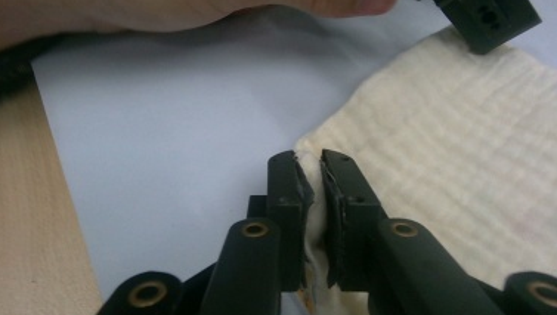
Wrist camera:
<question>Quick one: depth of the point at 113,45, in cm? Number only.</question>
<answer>16.0</answer>
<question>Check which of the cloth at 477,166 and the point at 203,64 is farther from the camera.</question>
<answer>point at 203,64</answer>
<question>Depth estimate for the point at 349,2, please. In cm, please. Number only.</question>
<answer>11.9</answer>
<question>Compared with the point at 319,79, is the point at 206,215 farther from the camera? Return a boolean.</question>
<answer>False</answer>
